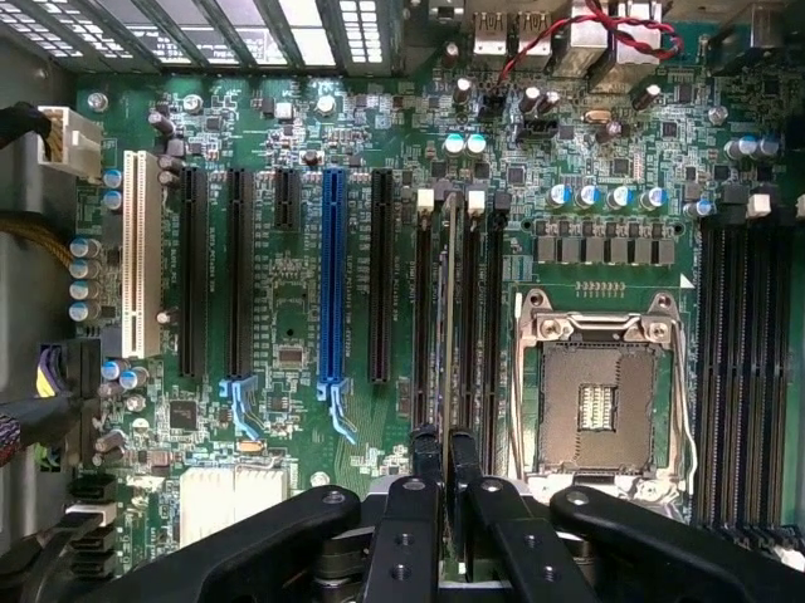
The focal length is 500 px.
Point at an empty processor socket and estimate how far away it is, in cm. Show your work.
Position in the image: (601, 403)
Opposite edges: (594, 470), (599, 343)
Apparent size = √((599 - 594)² + (470 - 343)²) = 127 px
True size ≈ 5.6 cm
Distance from the camera = focal length · true size / apparent size = 500 · 5.6 / 127 = 22.0 cm
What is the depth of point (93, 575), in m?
0.21
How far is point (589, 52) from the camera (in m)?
0.19
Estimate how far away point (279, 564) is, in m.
0.09
